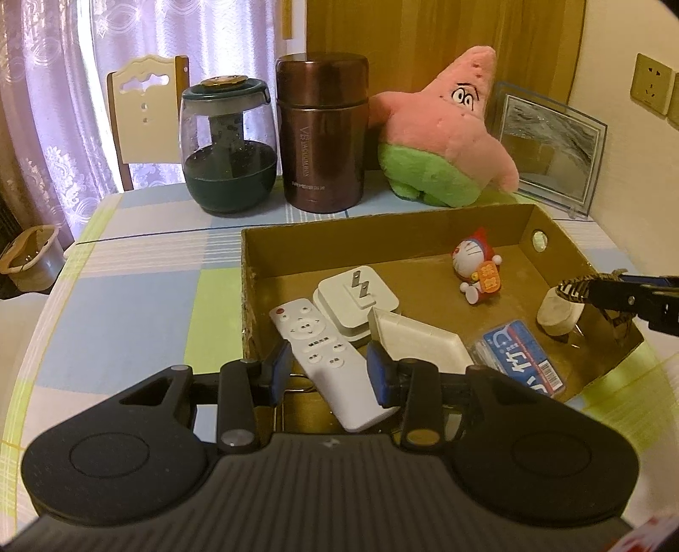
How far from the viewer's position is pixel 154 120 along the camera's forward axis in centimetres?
85.0

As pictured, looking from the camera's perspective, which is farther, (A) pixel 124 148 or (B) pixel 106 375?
(A) pixel 124 148

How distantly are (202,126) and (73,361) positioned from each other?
0.930ft

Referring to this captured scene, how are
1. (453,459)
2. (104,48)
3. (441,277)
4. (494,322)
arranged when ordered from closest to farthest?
(453,459) → (494,322) → (441,277) → (104,48)

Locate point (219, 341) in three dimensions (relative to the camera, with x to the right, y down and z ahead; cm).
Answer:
(-9.7, 6.1, 25.8)

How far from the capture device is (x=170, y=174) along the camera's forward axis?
44.87 inches

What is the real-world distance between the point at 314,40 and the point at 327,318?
1.144 ft

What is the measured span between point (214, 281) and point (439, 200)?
0.303 metres

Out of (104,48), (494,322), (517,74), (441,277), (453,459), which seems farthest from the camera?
(104,48)

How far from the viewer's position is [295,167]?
0.369 m

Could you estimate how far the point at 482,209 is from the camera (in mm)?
310

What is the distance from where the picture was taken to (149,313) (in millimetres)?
272

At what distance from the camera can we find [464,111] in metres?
0.336

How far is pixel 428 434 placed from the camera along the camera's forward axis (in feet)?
0.202

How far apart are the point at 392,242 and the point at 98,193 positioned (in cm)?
150.3

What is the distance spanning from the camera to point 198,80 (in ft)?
3.375

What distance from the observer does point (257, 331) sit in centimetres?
23.6

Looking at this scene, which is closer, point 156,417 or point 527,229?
point 156,417

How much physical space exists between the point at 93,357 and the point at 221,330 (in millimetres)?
135

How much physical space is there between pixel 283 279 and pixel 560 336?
0.293 metres

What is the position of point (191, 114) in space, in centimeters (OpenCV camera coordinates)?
(-15.5, -17.3, 29.9)

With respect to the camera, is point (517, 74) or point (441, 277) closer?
point (441, 277)

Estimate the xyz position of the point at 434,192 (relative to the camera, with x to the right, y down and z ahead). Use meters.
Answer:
(0.135, -0.102, 0.392)
